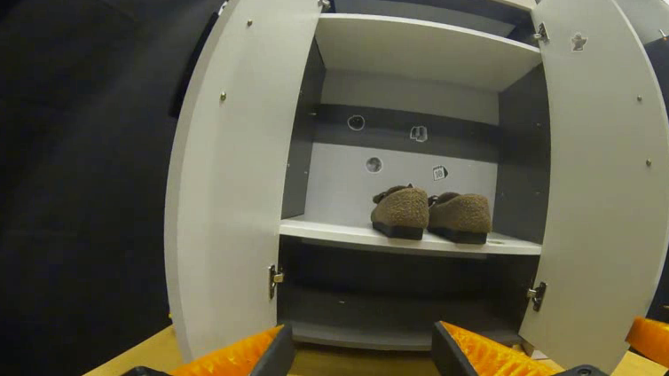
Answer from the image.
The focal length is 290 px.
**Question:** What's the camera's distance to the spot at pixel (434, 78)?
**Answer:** ~67.5 cm

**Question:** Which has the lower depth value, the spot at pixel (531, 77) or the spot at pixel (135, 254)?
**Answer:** the spot at pixel (531, 77)

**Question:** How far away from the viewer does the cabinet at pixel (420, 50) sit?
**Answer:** ~55.1 cm

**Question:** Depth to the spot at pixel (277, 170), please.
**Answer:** ~42.7 cm

